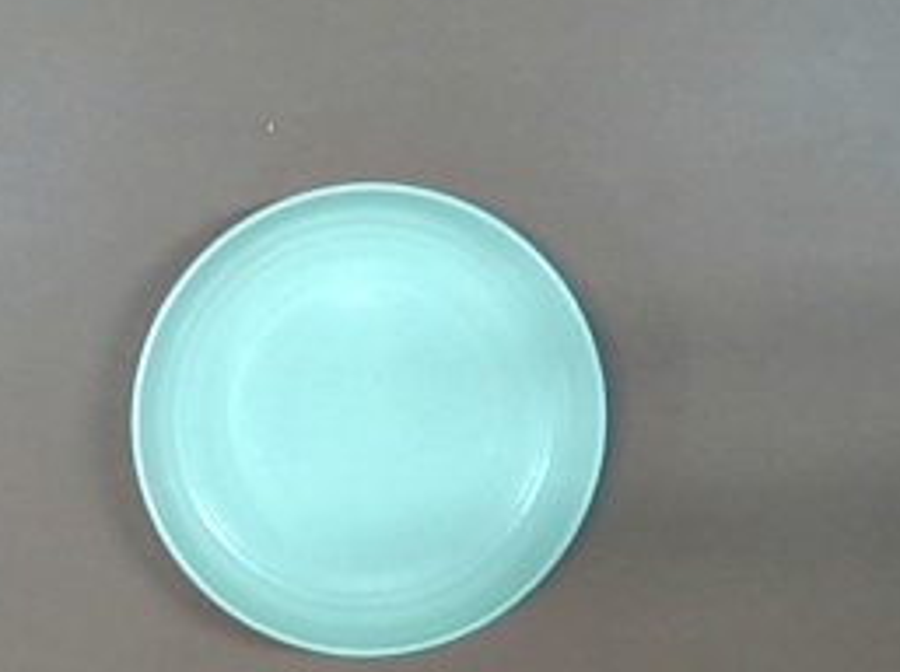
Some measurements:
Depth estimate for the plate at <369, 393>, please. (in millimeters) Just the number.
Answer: 533
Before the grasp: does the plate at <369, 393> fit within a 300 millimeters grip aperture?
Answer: yes
